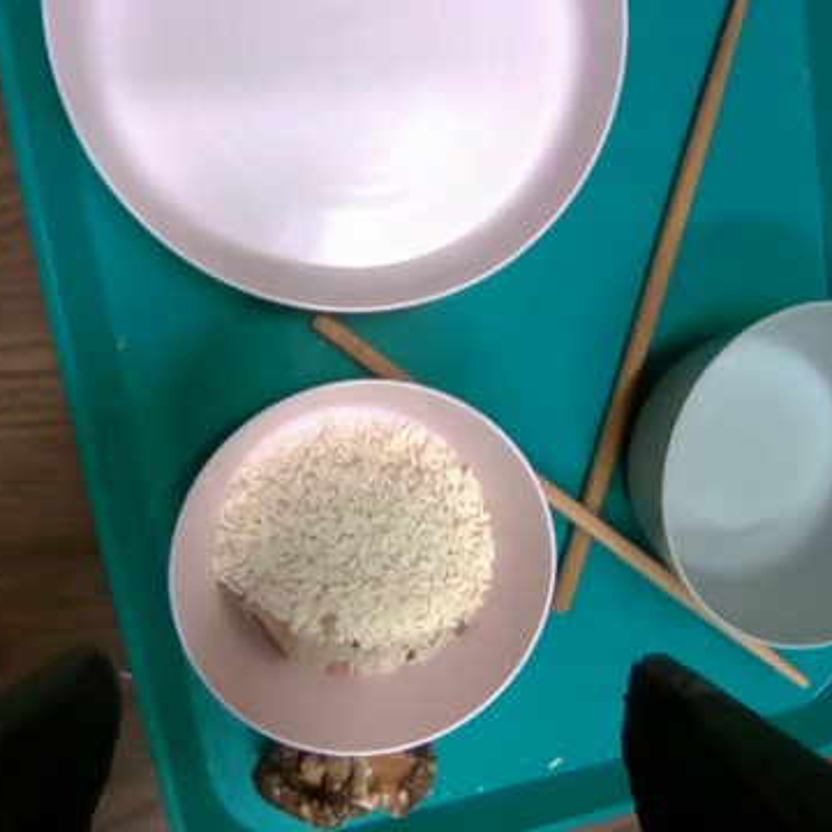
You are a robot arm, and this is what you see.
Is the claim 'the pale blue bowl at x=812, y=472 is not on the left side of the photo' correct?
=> yes
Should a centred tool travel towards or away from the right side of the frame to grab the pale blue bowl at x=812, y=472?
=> towards
